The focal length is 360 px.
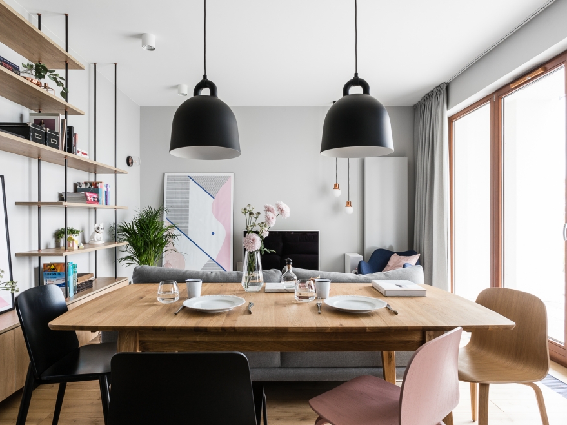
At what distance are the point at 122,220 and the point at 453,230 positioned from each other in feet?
13.0

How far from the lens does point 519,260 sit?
10.3ft

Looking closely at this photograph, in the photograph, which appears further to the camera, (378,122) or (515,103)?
(515,103)

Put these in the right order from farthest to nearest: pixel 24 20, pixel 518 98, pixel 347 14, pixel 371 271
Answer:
pixel 371 271, pixel 518 98, pixel 347 14, pixel 24 20

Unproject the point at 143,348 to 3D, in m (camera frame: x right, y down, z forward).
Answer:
(-0.53, 0.51, 1.34)

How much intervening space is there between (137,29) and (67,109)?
33.4 inches

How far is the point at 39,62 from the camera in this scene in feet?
8.80

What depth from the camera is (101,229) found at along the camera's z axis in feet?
11.2

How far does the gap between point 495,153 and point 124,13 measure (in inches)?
134

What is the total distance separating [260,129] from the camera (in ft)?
16.2

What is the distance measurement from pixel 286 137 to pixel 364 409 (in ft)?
13.5

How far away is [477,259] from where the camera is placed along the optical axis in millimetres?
3802

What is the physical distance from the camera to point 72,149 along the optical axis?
2850 millimetres

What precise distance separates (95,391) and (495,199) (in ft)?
11.9

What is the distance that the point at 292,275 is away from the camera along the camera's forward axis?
72.9 inches

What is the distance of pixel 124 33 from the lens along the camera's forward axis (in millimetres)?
2935

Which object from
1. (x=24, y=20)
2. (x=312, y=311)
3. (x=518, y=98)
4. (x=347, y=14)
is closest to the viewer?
(x=312, y=311)

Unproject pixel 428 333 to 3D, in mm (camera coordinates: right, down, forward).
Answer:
(536, 446, 1330)

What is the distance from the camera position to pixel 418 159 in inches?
186

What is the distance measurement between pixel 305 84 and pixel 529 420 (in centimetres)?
356

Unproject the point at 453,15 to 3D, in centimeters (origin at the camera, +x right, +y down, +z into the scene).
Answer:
(127, -148, 269)

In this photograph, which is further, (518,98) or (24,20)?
(518,98)

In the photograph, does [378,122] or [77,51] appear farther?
[77,51]
